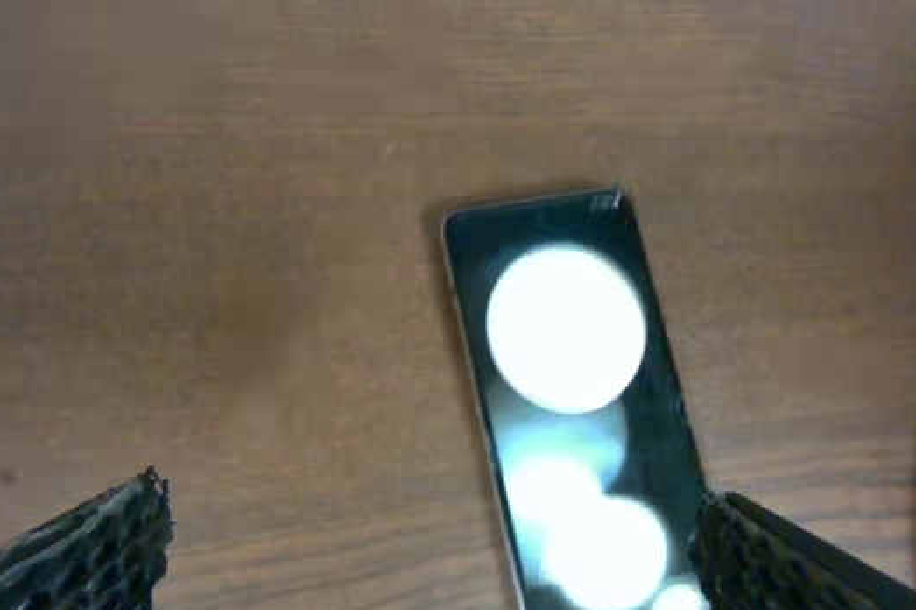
> In the direction the gripper is pointing, how far off is the glossy black phone? (Unit: cm) Return JSON.
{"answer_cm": 8.7}
> Does the ray from the fingers go within 3 centimetres of the glossy black phone? Return JSON.
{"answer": false}
